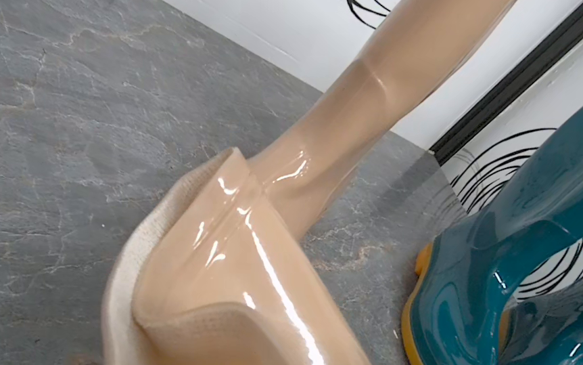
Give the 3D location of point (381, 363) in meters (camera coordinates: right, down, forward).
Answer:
(0.077, 0.147, 0.379)

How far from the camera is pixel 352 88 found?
31.5 cm

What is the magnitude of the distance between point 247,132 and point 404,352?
0.840ft

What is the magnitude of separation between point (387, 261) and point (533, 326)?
16.3 cm

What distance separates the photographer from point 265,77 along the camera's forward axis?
1.992ft

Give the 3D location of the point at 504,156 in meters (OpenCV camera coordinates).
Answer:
(0.366, -0.034, 0.841)

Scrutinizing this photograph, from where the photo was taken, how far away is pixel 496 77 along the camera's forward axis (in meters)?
0.848

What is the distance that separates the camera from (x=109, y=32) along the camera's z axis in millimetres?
439

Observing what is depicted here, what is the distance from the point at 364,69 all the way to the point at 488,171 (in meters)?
0.624

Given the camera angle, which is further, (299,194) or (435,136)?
(435,136)

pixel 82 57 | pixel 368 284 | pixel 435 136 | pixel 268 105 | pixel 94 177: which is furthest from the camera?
pixel 435 136

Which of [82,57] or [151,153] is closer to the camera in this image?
[151,153]

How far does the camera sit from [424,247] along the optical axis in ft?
1.939

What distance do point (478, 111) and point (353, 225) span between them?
0.479m

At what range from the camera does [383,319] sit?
0.425 m

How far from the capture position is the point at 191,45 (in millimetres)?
529

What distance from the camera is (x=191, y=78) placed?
0.482 meters

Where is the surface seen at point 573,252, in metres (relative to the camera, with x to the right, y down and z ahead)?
(0.419, 0.104, 0.704)

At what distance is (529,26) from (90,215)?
2.459ft

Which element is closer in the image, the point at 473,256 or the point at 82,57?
the point at 82,57

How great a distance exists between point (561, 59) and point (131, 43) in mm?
694

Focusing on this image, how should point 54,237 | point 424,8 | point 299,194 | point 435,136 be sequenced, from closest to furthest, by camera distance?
point 54,237 < point 424,8 < point 299,194 < point 435,136

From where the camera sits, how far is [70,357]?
0.215m
